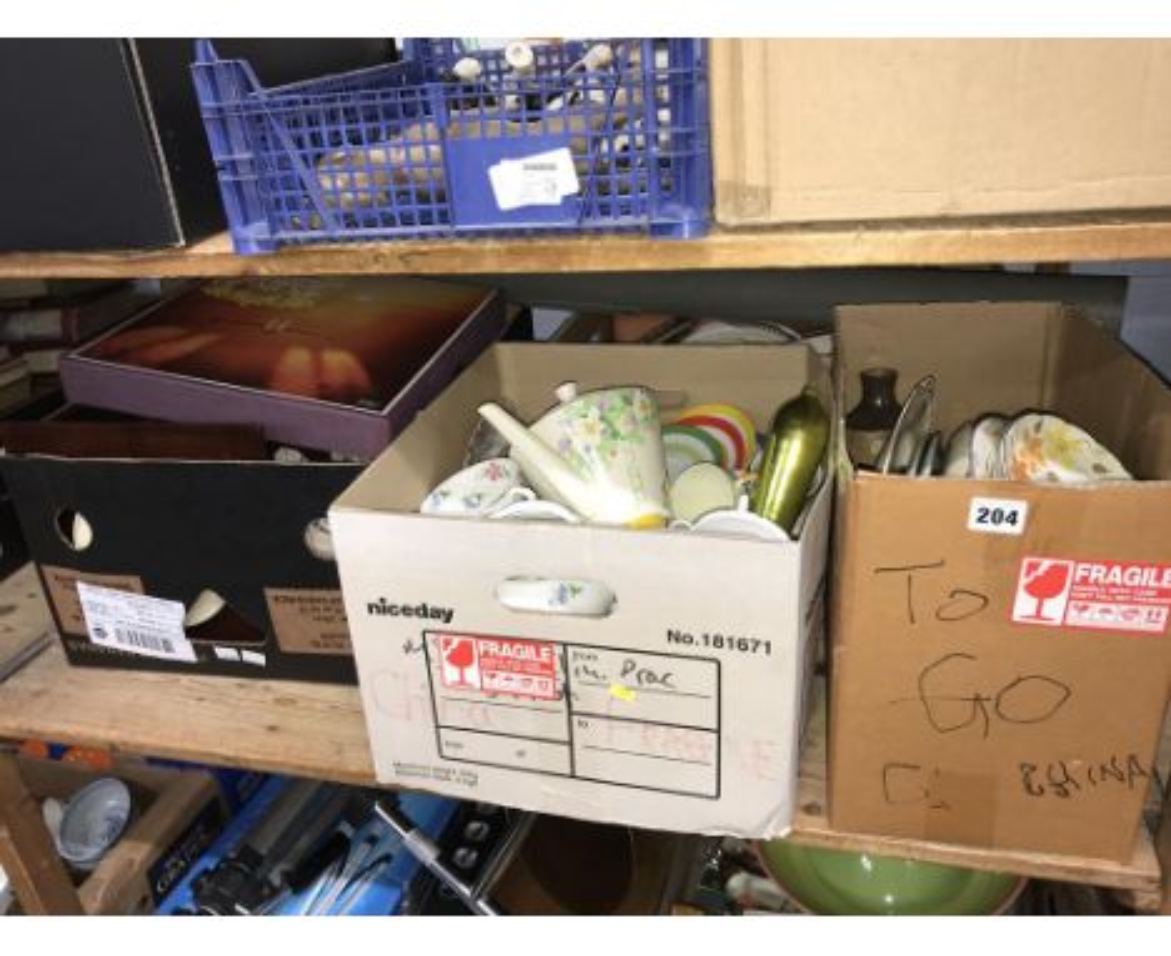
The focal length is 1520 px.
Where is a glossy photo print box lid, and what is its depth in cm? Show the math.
Position in the image: (291, 354)
Endpoints: (61, 374), (501, 329)
Size in the image = sqrt((501 - 61)^2 + (374 - 329)^2) = 442 px
Physical size ≈ 39.1 cm
Depth = focal length * physical size / size in the image = 1520 * 39.1 / 442 = 134.5 cm
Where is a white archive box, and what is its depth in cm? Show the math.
Position in the image: (576, 676)
Endpoints: (336, 501), (801, 722)
Size in the image = sqrt((801 - 336)^2 + (722 - 501)^2) = 515 px
Physical size ≈ 38.5 cm
Depth = focal length * physical size / size in the image = 1520 * 38.5 / 515 = 113.6 cm
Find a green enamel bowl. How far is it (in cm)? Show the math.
Position in the image: (884, 884)
Endpoints: (761, 864), (1014, 899)
Size in the image = sqrt((1014 - 761)^2 + (899 - 864)^2) = 255 px
Physical size ≈ 24.2 cm
Depth = focal length * physical size / size in the image = 1520 * 24.2 / 255 = 144.3 cm
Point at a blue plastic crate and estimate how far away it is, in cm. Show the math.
Position in the image: (459, 146)
Endpoints: (213, 156), (709, 136)
Size in the image = sqrt((709 - 213)^2 + (156 - 136)^2) = 496 px
Physical size ≈ 34.5 cm
Depth = focal length * physical size / size in the image = 1520 * 34.5 / 496 = 105.7 cm
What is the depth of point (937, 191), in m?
0.988
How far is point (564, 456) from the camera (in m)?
1.201
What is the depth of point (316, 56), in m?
1.315
